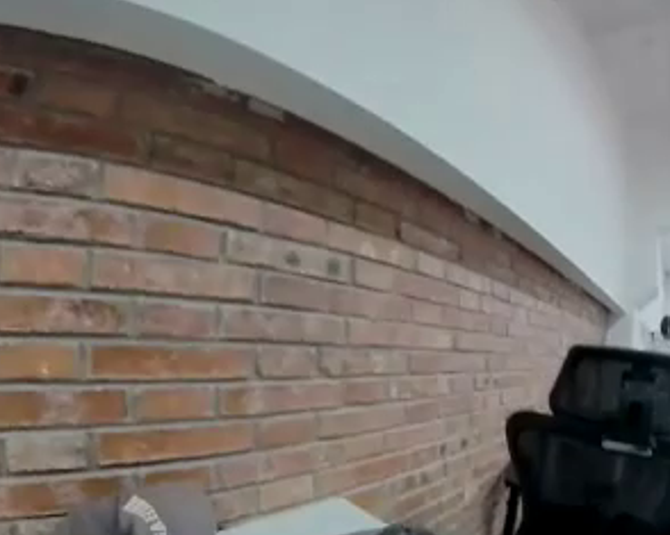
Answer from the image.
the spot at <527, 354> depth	117.5 cm
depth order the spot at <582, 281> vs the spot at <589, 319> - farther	the spot at <589, 319>
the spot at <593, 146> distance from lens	154.6 cm
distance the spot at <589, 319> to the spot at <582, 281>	62.6 cm
